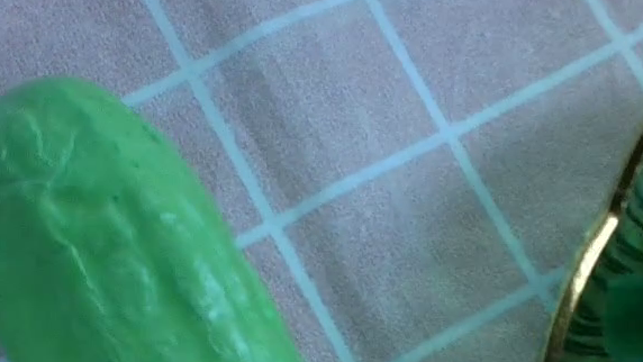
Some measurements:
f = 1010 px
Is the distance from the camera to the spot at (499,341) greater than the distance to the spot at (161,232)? yep
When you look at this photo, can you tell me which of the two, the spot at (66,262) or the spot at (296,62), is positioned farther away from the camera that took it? the spot at (296,62)
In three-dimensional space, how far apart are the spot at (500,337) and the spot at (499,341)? About 0.1 cm apart.
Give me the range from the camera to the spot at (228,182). Depth: 22.7 cm.
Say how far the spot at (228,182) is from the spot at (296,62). It's about 3.3 cm.
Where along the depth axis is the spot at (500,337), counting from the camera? 22.6 cm.
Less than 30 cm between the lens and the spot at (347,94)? yep
